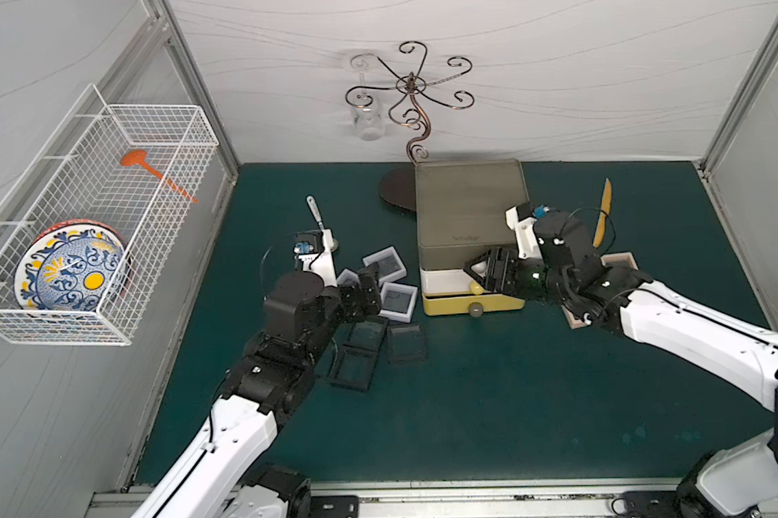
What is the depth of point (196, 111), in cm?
76.4
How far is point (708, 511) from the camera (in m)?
0.656
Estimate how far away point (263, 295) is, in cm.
57.5
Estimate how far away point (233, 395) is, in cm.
54.3
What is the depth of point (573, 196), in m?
1.181
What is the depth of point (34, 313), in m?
0.573
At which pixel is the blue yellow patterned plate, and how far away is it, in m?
(79, 266), 0.639 m
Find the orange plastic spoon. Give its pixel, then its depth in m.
(136, 157), 0.798 m
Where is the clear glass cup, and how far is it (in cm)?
(370, 128), 105.5 cm
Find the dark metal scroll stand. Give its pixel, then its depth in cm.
(407, 111), 86.0 cm
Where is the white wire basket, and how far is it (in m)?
(84, 249), 0.636 m
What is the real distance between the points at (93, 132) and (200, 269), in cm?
43.9
